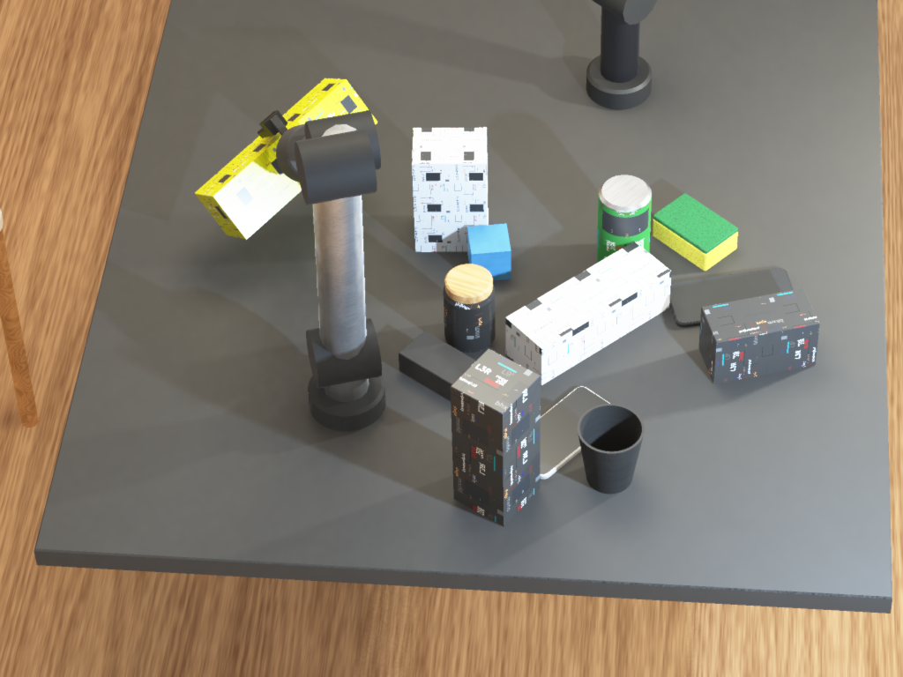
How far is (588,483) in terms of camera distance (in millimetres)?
3302

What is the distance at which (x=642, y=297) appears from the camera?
3.447 meters

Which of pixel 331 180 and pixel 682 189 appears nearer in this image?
pixel 331 180

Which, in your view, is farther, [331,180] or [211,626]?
[211,626]

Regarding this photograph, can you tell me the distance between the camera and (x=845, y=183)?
143.80 inches

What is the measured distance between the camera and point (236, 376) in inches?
135.24

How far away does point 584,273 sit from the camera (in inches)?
135.95

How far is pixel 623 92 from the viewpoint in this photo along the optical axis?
3.738 meters

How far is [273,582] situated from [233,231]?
881 millimetres

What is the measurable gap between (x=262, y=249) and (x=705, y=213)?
0.569 meters

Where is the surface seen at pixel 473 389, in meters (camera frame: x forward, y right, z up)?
(3.145, 0.025, -0.057)

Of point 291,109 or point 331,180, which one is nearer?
point 331,180

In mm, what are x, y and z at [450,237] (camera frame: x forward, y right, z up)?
(3560, -2, 129)

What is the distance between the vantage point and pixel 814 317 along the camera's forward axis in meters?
3.381

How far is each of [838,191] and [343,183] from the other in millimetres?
862

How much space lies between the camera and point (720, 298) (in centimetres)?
350.0

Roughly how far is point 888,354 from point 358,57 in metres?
1.158
